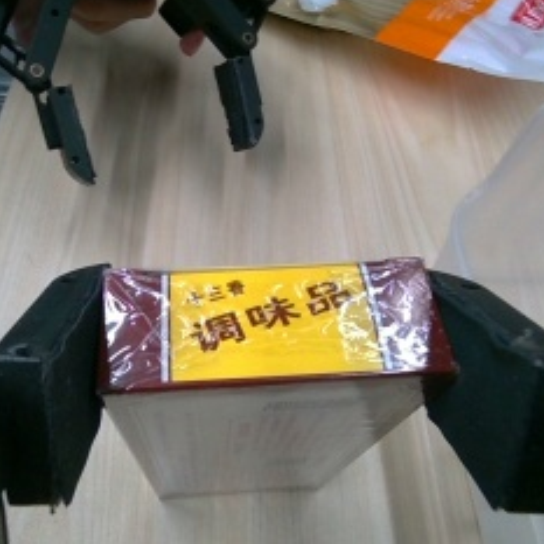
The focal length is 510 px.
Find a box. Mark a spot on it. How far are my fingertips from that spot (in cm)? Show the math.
Where the fingertips would meet: at (252, 293), depth ~ 11.2 cm
Box: at (269, 365), depth ~ 7.7 cm
Forward = object depth - fingertip depth = 7.7 - 11.2 = -3.5 cm
Right of the fingertips ~ 0.0 cm
Down from the fingertips ~ 0.9 cm
Straight-line distance = sqrt(forward**2 + right**2 + down**2) = sqrt((-3.5)**2 + 0.0**2 + 0.9**2) = 3.6 cm
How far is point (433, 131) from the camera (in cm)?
28.4
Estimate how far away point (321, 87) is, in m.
0.302
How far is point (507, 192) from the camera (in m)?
0.192
